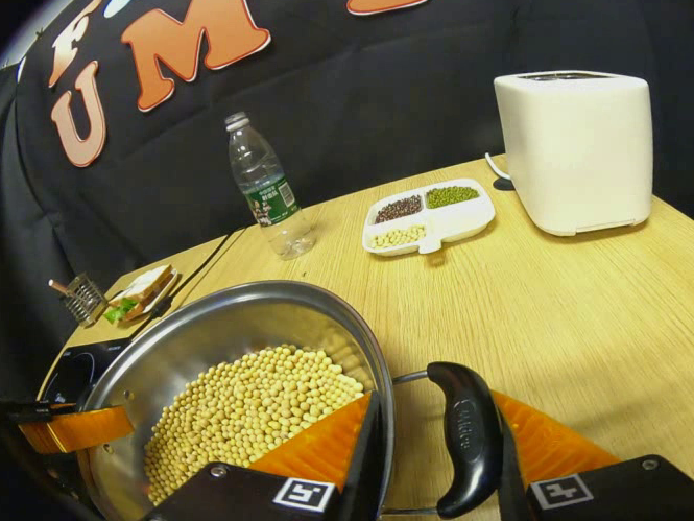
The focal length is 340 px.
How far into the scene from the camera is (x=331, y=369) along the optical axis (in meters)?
0.221

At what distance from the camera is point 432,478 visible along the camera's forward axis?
0.139 m

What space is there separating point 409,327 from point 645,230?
24.9 cm

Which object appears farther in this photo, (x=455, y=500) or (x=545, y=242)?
(x=545, y=242)

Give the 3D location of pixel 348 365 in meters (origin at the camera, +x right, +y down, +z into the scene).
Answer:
(-0.002, 0.078, 0.209)

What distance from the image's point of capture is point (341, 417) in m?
0.122

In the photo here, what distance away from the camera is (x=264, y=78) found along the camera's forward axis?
0.560 metres

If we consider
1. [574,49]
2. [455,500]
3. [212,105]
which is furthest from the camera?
[212,105]

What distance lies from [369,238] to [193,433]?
30.0cm

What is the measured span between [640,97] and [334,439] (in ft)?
1.068

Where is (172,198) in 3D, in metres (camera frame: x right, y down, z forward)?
(-0.447, -0.165, 0.743)

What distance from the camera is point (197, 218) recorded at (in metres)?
0.771

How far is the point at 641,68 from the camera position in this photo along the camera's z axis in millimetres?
380

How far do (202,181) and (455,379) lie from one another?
74.7cm

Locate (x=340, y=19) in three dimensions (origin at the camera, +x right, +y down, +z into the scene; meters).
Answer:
(-0.050, -0.504, 0.472)

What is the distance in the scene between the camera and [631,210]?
0.705ft

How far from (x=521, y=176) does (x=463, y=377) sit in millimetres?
277

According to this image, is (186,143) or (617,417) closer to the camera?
(617,417)

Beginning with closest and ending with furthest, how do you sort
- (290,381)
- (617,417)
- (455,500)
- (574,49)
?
1. (455,500)
2. (617,417)
3. (290,381)
4. (574,49)

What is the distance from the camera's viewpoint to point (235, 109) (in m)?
0.603

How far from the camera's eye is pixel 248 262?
0.505m

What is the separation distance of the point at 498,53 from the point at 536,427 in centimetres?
66.5

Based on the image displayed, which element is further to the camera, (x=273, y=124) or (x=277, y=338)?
(x=273, y=124)
